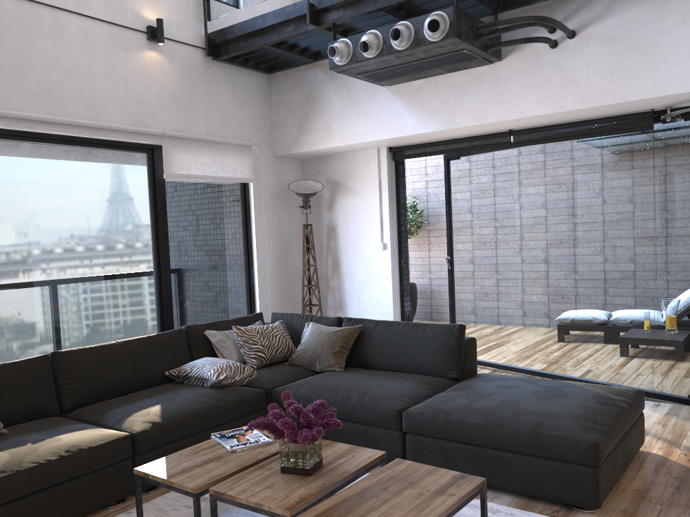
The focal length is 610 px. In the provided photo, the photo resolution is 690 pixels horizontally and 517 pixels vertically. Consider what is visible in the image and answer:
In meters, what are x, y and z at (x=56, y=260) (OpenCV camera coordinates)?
(-1.94, 0.01, 4.09)

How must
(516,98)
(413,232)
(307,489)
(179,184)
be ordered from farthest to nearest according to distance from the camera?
(413,232) → (179,184) → (516,98) → (307,489)

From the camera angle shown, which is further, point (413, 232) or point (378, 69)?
point (413, 232)

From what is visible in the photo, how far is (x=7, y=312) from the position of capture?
12.6ft

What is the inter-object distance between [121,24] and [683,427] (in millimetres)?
4666

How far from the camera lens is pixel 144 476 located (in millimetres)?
2507

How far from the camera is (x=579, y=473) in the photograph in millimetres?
2708

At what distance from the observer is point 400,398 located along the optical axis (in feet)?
11.2

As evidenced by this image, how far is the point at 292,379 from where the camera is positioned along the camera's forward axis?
406 cm

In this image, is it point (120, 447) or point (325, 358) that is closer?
point (120, 447)

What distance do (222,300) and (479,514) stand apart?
313 cm

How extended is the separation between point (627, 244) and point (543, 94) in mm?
1343

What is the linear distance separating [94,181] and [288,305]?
7.16 feet

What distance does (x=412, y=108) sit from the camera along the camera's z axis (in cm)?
478

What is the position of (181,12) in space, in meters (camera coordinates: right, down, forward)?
(-1.29, -1.95, 4.86)

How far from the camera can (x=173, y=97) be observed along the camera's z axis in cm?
478

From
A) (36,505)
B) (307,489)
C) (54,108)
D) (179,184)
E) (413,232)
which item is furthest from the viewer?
(413,232)

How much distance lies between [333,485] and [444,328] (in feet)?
5.96

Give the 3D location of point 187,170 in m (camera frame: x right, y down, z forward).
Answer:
(-1.26, -0.70, 4.87)

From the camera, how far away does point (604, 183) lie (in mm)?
4713

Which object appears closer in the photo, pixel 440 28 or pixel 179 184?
pixel 440 28

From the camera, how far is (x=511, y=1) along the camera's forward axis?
4215 mm

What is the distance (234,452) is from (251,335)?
1.67 metres
